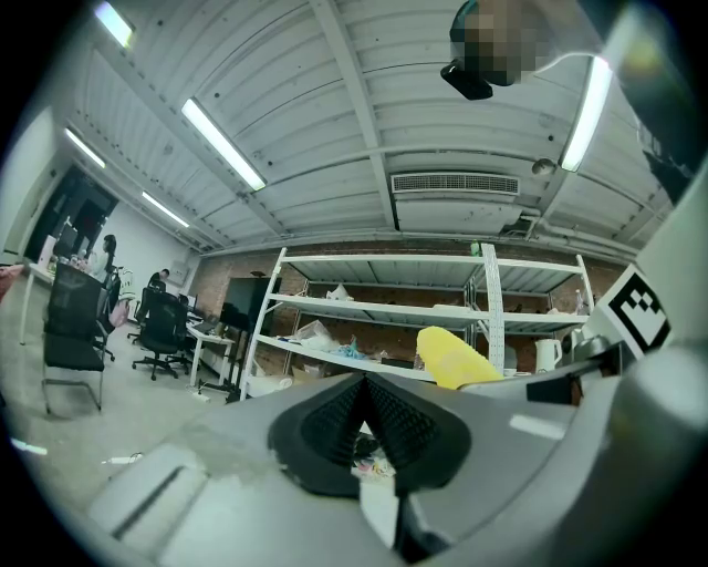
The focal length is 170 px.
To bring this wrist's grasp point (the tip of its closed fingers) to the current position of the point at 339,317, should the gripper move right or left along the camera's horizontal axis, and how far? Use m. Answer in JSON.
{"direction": "left", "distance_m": 0.204}

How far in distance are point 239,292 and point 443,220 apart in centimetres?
261.4

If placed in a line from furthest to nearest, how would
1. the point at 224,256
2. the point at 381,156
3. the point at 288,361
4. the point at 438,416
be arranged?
1. the point at 224,256
2. the point at 288,361
3. the point at 381,156
4. the point at 438,416

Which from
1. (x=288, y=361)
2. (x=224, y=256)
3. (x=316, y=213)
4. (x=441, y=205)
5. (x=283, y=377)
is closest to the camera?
(x=441, y=205)

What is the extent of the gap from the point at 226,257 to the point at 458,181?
434.4 centimetres

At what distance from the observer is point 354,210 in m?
2.107

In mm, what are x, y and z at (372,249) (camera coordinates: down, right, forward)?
(-456, 190, 2038)

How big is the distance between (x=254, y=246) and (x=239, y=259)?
579 millimetres

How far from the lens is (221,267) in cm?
307.8

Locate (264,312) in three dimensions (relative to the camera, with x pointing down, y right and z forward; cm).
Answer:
(25.5, -88.3, 146.9)

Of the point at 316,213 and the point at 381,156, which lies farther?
the point at 316,213

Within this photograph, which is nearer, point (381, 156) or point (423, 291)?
point (381, 156)

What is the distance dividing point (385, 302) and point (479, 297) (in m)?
0.955

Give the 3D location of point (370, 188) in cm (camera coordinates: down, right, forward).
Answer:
(-111.9, 15.0, 174.6)

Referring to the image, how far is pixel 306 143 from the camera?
1.306m

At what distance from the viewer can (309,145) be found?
4.352 ft

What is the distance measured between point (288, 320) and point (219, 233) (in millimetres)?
2975

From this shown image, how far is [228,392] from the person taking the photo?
168.4cm

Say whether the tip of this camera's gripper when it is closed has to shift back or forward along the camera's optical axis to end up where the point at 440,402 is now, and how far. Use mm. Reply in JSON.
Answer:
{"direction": "back", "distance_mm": 41}

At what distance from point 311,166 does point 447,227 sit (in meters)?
1.601

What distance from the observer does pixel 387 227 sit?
1966mm

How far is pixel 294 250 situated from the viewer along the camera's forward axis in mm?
2486

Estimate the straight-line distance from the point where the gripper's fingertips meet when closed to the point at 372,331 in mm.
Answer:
1618

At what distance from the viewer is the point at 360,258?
1.317 m

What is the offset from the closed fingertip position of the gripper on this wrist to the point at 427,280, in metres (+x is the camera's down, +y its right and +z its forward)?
(-0.107, 0.668, 1.413)

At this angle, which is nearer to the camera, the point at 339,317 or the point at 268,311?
the point at 268,311

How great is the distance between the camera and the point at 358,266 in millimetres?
1500
